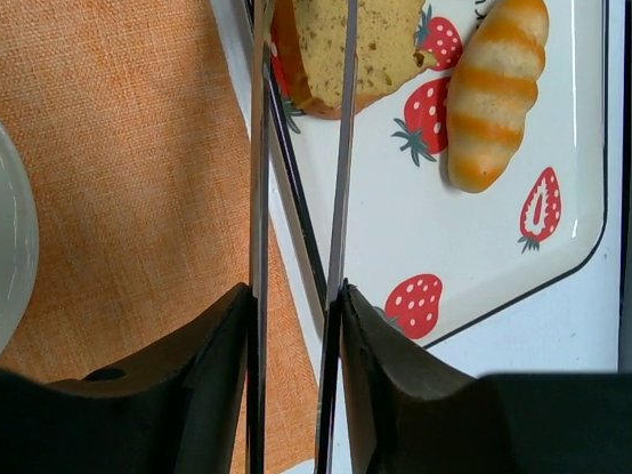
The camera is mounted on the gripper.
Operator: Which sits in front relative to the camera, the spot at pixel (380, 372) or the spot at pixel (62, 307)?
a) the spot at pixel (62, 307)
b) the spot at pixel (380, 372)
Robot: b
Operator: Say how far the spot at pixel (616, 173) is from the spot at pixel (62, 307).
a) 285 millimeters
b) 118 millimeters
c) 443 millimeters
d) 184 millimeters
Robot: c
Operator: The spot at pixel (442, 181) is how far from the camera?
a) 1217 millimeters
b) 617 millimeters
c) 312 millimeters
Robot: c
